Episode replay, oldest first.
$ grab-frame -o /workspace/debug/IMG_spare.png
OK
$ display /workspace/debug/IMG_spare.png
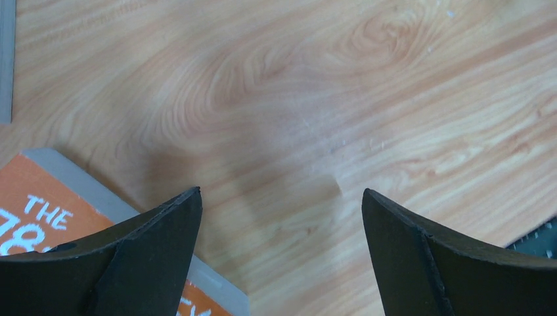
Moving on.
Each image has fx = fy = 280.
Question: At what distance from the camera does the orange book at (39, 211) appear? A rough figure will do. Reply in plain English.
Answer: It's about 12 cm away.

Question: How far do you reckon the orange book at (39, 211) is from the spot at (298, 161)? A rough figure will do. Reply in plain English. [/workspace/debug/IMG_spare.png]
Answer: I get 12 cm.

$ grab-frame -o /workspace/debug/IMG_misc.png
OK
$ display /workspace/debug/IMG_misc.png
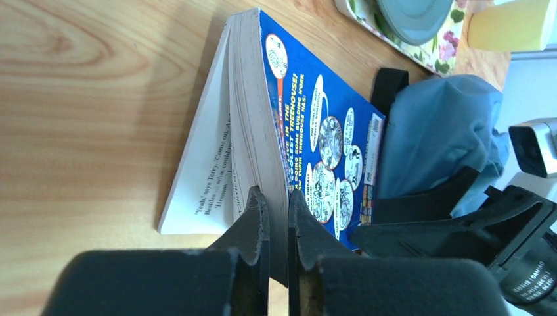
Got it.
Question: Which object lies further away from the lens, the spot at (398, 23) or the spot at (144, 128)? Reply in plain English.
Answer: It's the spot at (398, 23).

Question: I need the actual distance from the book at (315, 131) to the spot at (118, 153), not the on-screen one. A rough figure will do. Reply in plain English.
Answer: roughly 12 cm

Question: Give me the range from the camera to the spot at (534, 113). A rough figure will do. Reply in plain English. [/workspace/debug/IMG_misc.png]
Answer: 78 cm.

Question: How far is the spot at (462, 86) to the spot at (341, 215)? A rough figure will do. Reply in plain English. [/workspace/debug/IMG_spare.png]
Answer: Looks like 11 cm.

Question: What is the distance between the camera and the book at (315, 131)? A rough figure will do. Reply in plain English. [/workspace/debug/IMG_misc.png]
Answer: 19 cm or so.

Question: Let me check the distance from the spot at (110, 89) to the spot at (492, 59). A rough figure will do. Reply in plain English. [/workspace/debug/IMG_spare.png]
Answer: Roughly 23 cm in a straight line.

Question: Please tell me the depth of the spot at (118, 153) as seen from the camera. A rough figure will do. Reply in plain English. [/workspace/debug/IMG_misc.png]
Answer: Roughly 15 cm.

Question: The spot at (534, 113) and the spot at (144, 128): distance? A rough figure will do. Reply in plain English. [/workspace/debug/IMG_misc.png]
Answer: roughly 100 cm

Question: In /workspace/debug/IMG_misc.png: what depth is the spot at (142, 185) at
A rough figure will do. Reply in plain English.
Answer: Roughly 16 cm.

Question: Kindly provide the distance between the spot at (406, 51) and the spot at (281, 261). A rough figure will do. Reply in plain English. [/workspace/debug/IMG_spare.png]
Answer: Somewhere around 15 cm.

